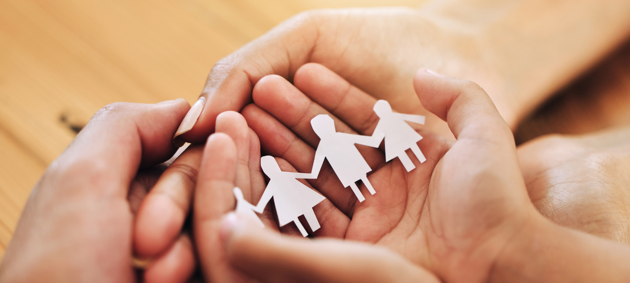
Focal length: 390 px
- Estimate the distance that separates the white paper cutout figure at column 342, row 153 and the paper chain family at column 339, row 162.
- 0.4 centimeters
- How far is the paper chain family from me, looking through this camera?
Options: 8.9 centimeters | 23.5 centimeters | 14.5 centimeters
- 14.5 centimeters
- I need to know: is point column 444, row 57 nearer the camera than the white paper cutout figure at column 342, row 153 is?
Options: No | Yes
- No
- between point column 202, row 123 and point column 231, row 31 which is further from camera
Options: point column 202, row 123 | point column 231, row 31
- point column 231, row 31
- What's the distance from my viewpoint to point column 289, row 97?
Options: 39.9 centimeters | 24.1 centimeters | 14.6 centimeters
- 14.6 centimeters
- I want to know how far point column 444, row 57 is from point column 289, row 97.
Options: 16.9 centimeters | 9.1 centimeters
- 9.1 centimeters
